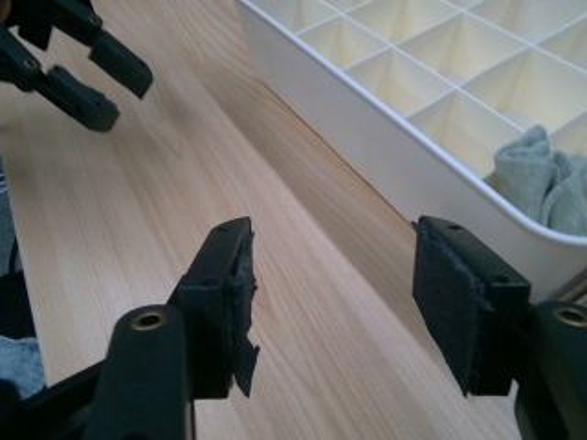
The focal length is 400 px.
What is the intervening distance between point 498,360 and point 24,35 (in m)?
0.32

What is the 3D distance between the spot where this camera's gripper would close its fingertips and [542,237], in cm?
8.6

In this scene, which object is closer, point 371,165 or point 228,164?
point 371,165

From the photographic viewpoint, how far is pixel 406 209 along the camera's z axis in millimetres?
229

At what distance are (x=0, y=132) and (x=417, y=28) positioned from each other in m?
0.36

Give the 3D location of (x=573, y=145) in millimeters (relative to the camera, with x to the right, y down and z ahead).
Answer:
(166, -44, 232)

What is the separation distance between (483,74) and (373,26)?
0.11 m

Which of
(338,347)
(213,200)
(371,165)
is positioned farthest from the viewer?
(213,200)

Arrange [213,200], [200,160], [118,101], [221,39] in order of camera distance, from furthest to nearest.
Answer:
[221,39], [118,101], [200,160], [213,200]

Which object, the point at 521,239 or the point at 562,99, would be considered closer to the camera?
the point at 521,239

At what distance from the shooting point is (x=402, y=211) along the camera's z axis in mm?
234

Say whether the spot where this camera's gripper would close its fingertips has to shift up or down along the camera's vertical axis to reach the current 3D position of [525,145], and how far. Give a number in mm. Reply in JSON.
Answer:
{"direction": "up", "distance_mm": 41}

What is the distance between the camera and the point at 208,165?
0.954ft

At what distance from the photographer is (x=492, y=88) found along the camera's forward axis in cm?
25.1

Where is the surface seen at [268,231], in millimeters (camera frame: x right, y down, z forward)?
(-15, 7, 251)

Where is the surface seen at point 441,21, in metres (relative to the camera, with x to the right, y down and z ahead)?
(0.111, -0.149, 0.295)

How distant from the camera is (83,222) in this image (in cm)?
27.6

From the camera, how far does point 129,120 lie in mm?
334

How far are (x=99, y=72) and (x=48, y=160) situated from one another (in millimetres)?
112

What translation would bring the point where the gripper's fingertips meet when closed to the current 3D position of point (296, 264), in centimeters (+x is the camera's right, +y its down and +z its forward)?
(-0.9, 2.0, 12.3)

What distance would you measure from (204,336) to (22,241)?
264 millimetres

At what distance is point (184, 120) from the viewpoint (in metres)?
0.32

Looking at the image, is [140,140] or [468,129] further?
[140,140]

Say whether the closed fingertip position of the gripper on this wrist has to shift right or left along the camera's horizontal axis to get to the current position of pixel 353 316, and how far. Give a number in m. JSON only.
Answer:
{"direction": "right", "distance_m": 0.021}

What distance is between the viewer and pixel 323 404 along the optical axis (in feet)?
0.62

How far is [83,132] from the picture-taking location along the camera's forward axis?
13.09 inches

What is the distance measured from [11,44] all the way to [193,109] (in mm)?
139
